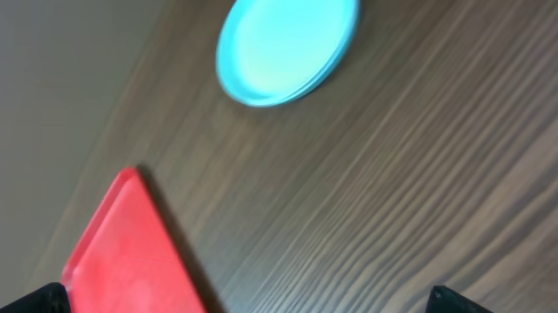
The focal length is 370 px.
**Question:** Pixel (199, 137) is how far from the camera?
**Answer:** Maybe 50.4 centimetres.

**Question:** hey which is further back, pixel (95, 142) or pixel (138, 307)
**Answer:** Looks like pixel (95, 142).

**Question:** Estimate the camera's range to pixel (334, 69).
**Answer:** It's roughly 38.8 centimetres from the lens.

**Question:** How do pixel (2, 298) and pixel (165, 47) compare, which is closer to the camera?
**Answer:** Pixel (165, 47) is closer.

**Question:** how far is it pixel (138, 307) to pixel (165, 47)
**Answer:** About 41.7 centimetres.

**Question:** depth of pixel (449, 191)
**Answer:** Somewhere near 29.4 centimetres.

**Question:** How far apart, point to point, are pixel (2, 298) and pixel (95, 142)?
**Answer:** I get 43.2 centimetres.

